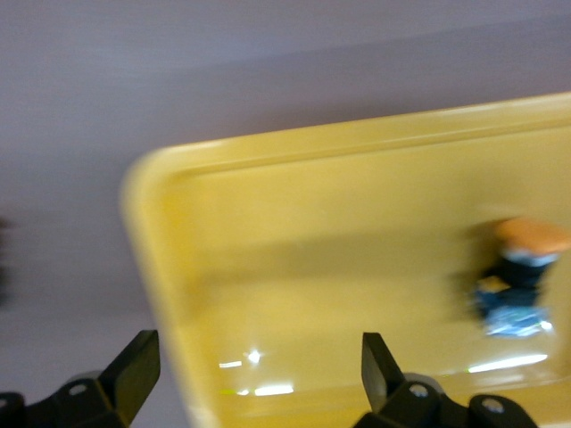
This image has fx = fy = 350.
How distant is the yellow tray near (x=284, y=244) from the gripper fingertips?
(A) 9 cm
(B) 2 cm
(C) 4 cm
(D) 1 cm
A
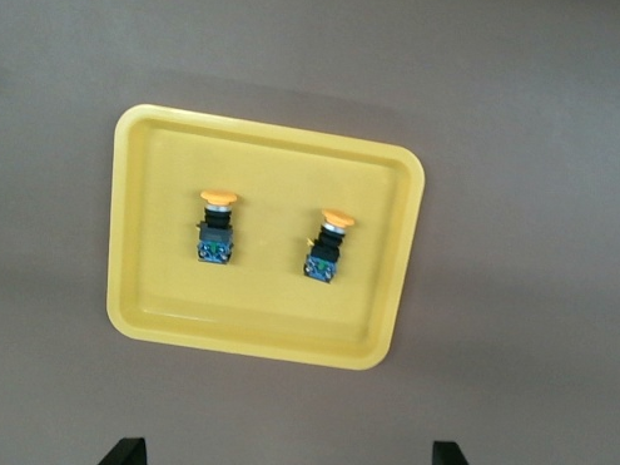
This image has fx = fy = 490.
How distant is the orange-yellow cap near (x=217, y=198) from the gripper fingertips?
(A) 22 cm
(B) 41 cm
(C) 78 cm
B
